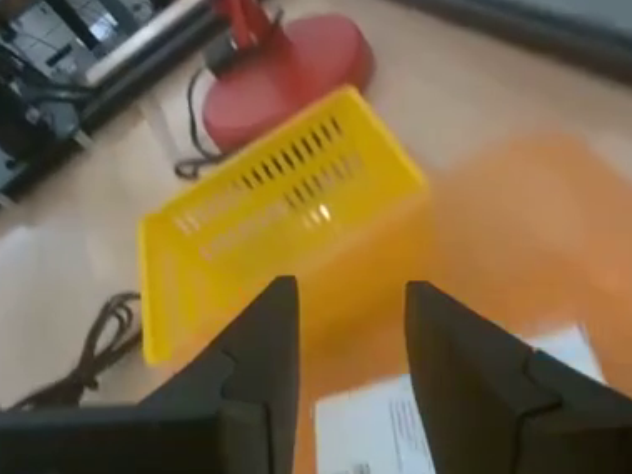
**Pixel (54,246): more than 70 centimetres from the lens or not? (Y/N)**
N.

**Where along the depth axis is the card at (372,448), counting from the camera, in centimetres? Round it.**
About 22 centimetres.

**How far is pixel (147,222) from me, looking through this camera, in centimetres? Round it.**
About 33 centimetres.

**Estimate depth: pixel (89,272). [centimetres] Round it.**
About 43 centimetres.

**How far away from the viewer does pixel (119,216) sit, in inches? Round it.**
About 18 inches.

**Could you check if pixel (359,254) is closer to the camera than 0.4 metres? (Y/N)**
Y.

